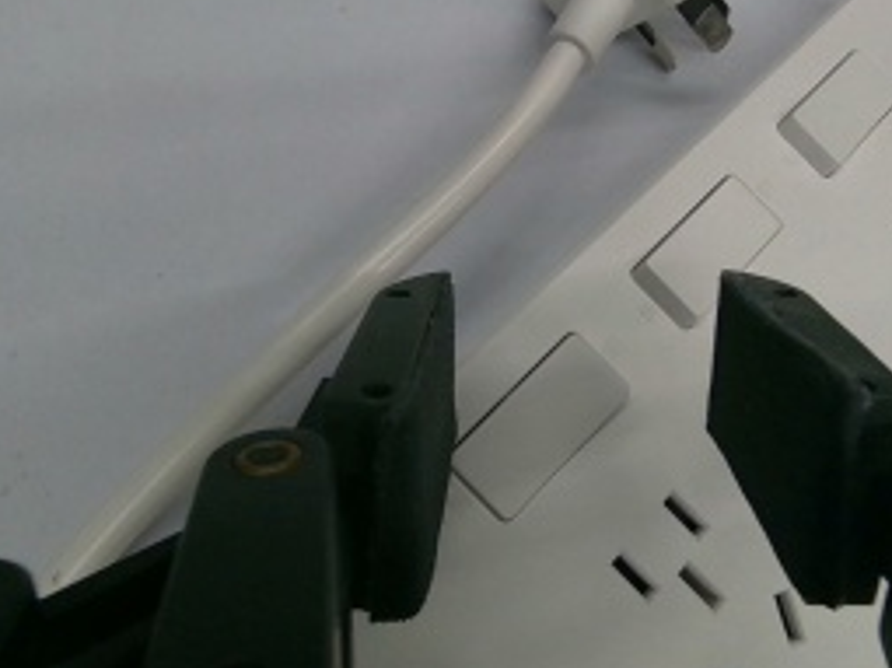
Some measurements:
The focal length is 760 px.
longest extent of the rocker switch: 2.9 centimetres.
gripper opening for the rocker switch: 1.4 centimetres.
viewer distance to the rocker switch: 11.9 centimetres.
